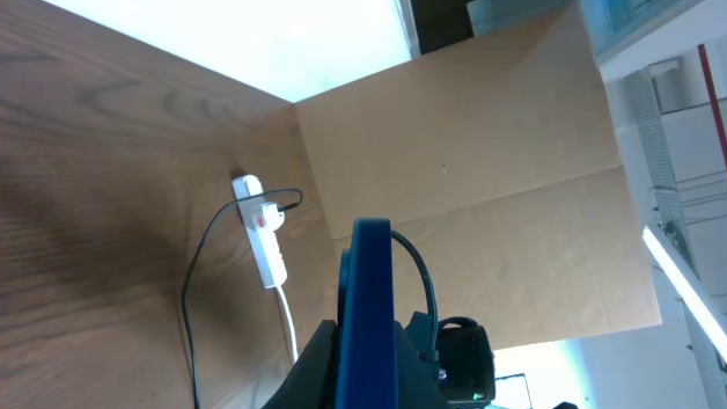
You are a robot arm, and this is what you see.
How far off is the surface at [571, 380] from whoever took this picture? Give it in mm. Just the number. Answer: 3236
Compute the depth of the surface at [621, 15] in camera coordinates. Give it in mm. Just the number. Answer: 2566
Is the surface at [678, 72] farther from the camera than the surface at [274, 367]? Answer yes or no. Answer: yes
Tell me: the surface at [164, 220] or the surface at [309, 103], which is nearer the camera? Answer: surface at [164, 220]
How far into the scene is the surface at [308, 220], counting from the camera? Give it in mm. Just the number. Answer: 960
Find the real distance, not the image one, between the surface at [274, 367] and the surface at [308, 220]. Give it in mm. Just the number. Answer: 398
